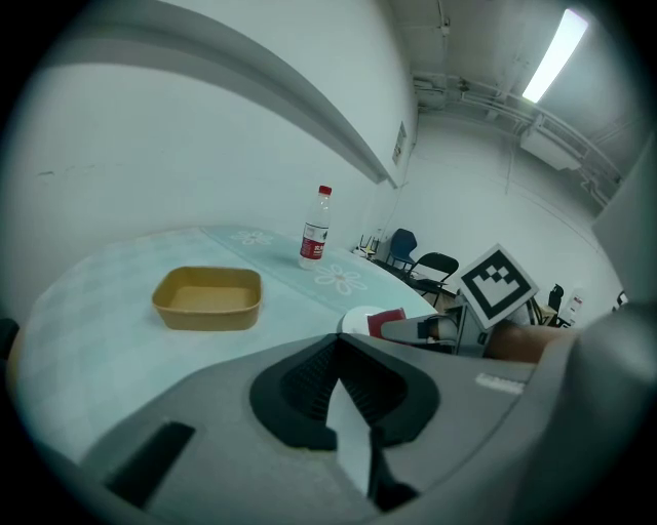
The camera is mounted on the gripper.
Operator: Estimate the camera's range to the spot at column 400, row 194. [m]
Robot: 2.53
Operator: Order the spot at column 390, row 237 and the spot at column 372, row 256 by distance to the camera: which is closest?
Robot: spot at column 372, row 256
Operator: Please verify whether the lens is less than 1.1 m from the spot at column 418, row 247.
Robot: no
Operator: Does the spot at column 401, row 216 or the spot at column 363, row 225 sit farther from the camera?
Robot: spot at column 401, row 216
